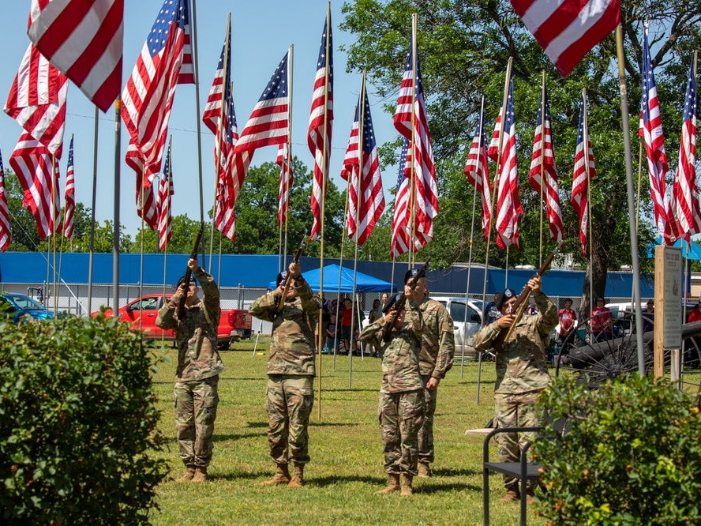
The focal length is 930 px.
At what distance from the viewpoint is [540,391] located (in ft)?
26.5

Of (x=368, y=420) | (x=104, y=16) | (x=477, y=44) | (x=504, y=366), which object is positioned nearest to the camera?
(x=104, y=16)

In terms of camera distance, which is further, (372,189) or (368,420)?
(372,189)

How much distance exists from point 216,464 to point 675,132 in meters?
19.1

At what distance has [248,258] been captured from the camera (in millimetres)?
37636

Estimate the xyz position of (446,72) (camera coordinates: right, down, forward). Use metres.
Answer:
(2.94, -5.84, 28.55)

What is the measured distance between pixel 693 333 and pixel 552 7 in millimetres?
9260

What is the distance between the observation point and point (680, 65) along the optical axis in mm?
27125

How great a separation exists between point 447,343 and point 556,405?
458cm

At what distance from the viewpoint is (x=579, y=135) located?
18708 millimetres

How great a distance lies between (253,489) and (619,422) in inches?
194

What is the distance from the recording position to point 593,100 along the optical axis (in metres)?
26.7

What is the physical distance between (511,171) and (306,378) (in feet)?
27.9

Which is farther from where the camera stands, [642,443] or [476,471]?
[476,471]

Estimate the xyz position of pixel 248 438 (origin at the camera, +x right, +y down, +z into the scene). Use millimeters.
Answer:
(-1313, 2256, 12008)

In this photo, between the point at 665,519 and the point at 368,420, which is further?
the point at 368,420

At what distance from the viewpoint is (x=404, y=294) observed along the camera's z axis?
8735 mm

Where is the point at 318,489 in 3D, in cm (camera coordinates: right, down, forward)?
(-30, 212, 873)

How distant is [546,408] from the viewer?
496 centimetres

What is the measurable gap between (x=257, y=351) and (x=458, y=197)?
25.6 feet

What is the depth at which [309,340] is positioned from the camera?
9055mm

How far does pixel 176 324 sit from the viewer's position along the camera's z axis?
9201mm

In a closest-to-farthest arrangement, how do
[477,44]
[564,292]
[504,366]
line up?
1. [504,366]
2. [477,44]
3. [564,292]
